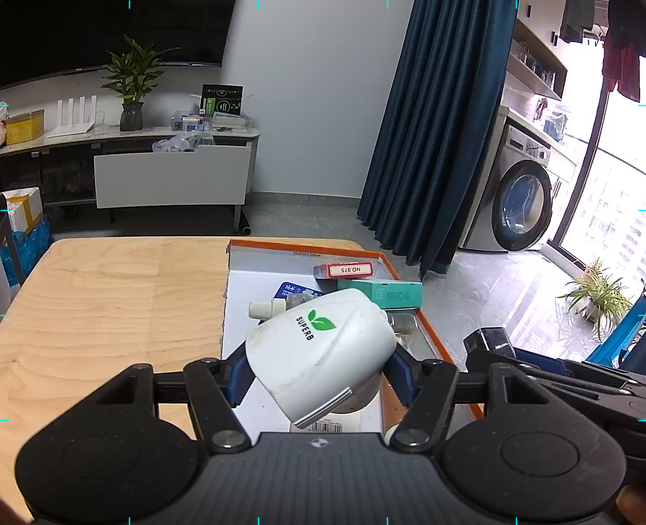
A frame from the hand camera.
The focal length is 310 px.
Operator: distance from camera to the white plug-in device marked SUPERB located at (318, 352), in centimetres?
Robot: 11.2
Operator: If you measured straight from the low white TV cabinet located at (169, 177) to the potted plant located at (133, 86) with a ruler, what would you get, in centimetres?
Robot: 46.5
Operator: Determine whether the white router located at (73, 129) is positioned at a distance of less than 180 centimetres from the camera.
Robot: Yes.
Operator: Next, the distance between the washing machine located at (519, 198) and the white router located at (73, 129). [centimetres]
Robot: 230.7
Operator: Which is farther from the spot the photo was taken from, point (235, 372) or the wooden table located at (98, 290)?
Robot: wooden table located at (98, 290)
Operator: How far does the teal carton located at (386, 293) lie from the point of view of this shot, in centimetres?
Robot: 34.1
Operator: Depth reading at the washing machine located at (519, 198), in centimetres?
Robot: 148.7
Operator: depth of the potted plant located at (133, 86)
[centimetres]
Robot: 94.6
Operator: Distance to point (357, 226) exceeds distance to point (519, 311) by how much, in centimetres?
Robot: 40.4
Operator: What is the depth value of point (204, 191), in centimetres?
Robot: 110.9
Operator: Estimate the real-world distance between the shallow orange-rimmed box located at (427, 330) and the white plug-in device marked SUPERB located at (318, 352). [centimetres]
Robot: 26.5
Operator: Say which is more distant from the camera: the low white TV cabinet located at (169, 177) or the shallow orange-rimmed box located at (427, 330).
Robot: low white TV cabinet
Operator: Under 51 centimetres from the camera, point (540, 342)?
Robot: No.
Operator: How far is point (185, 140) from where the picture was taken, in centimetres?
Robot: 102.1
